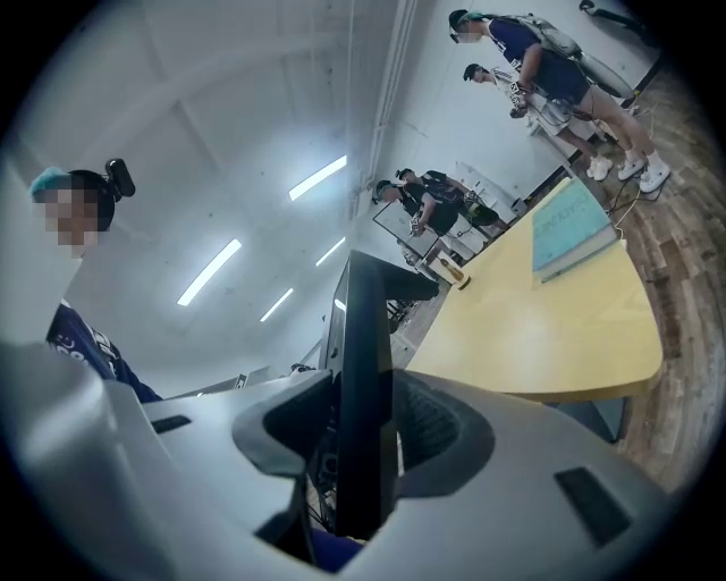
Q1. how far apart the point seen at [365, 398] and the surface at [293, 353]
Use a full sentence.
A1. The estimated distance from the surface at [293, 353] to the point seen at [365, 398] is 5.81 metres.

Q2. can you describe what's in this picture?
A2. a fisheye view of a room with white walls and ceiling lights, where several people in caps stand around near a yellow table, with grey and black gripper parts in the foreground.

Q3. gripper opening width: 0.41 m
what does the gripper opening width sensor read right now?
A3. 0.41 m

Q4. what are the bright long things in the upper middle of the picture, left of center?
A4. ceiling lights

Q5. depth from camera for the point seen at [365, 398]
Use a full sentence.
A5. The point seen at [365, 398] lies at roughly 0.09 metres from the camera.

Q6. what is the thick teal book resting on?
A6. the teal book is resting on the yellow table.

